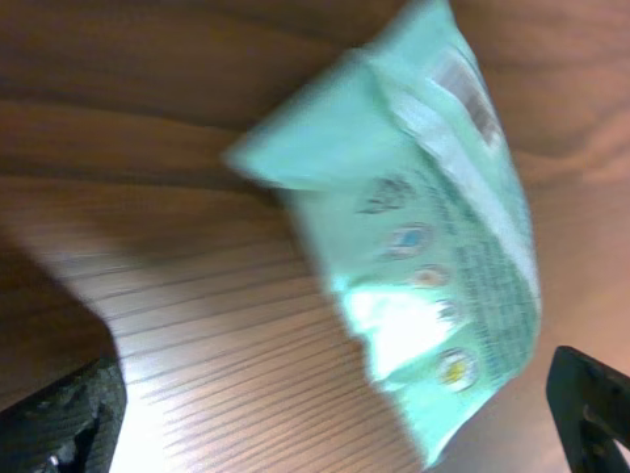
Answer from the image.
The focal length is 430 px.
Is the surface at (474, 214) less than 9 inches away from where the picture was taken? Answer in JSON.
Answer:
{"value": true}
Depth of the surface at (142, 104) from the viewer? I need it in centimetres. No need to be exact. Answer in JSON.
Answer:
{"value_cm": 9}
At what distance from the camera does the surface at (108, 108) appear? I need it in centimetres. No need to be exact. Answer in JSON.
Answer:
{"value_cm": 9}
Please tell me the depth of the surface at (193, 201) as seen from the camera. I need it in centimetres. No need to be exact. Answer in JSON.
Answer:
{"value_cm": 10}
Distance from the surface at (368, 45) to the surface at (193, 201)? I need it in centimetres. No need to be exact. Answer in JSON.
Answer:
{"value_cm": 7}
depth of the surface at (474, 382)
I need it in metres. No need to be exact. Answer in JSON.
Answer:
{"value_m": 0.13}
